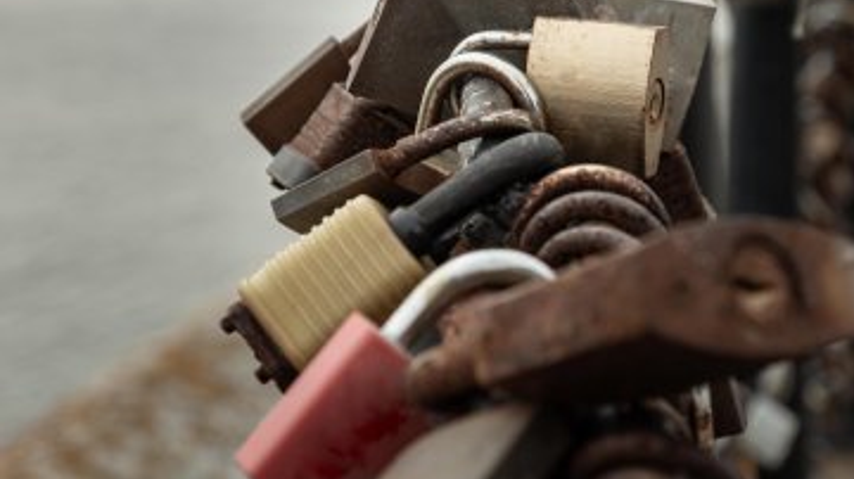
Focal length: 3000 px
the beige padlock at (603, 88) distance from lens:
473 mm
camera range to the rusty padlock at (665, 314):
361 mm
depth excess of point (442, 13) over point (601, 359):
163 mm
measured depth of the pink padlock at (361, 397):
415 mm
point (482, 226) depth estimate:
450 mm
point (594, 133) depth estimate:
478 mm
